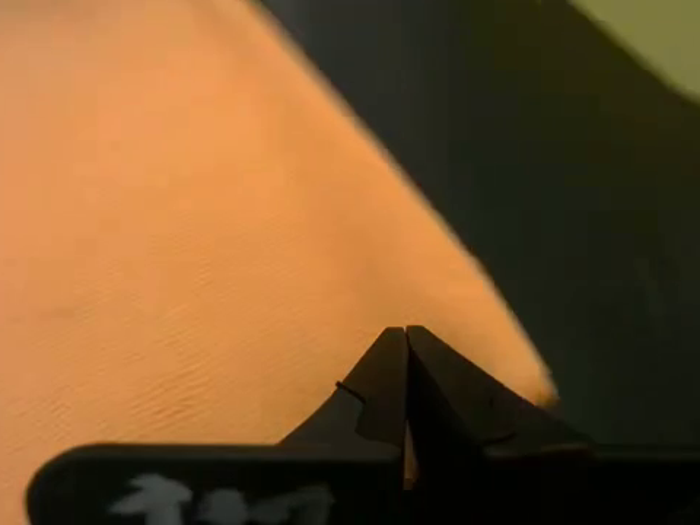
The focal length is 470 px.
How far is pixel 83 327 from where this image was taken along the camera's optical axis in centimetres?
13.0

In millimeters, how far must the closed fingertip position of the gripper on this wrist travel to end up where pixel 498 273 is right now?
42

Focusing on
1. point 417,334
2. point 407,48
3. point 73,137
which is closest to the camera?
point 417,334

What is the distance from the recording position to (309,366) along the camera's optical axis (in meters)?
0.120

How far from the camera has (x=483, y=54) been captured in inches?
7.20

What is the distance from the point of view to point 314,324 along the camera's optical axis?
0.125 m

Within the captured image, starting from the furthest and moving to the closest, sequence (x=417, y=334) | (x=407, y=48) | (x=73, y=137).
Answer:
1. (x=407, y=48)
2. (x=73, y=137)
3. (x=417, y=334)

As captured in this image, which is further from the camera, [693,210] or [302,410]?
[693,210]

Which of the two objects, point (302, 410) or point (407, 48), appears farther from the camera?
point (407, 48)

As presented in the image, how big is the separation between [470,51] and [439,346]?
139 mm

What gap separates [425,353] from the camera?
88 millimetres

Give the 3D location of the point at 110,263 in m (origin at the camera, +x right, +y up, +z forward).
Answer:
(-0.069, 0.000, 0.138)

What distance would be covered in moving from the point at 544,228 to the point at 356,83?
8.8 cm

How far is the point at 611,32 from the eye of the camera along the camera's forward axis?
17.8cm

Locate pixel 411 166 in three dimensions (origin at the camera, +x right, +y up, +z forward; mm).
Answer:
(20, 31, 156)

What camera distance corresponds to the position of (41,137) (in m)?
0.158

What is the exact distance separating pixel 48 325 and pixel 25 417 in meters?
0.024

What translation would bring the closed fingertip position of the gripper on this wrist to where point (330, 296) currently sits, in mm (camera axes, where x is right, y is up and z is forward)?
(-18, 10, 19)

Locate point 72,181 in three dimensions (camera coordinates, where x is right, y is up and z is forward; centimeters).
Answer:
(-8.8, 2.6, 15.0)

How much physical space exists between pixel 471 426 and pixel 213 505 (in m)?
0.037

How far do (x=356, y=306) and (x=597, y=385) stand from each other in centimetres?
6.4

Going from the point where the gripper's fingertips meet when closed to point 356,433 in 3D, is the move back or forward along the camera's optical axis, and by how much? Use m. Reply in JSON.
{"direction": "back", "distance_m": 0.049}

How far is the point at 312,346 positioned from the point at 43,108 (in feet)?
0.419

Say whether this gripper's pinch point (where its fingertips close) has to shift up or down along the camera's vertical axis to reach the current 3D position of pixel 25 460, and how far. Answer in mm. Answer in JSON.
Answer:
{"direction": "down", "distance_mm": 30}

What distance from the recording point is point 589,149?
0.508 feet

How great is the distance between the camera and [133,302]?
0.132 metres

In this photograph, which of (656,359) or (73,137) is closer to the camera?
(656,359)
